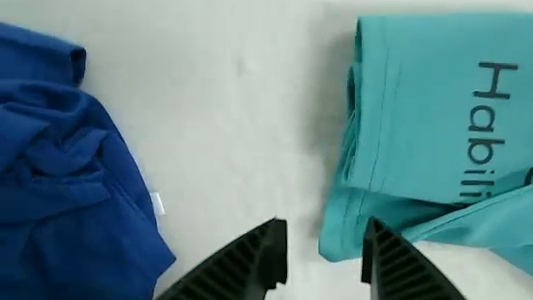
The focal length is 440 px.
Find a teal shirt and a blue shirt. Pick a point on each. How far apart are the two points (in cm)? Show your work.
Teal shirt: at (454, 124), depth ≈ 20.0 cm
Blue shirt: at (67, 191), depth ≈ 21.3 cm
Gap in the image plane ≈ 18.6 cm
Depth gap = 21.3 - 20.0 = 1.3 cm
Total distance = √(gap in the image plane² + depth gap²) = √(18.6² + 1.3²) = 18.6 cm
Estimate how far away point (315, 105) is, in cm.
22.8
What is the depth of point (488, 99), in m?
0.200
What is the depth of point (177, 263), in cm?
25.3
